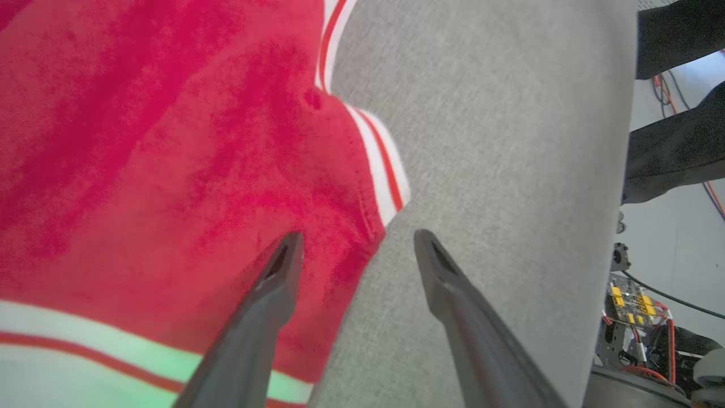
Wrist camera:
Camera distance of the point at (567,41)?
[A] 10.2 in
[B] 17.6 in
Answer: A
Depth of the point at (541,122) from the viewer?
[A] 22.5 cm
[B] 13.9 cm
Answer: A
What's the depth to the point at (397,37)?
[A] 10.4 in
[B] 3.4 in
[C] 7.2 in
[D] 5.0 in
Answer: C
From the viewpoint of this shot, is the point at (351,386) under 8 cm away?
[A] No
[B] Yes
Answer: A
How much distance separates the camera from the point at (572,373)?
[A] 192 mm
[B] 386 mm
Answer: A
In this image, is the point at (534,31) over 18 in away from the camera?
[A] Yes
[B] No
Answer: B
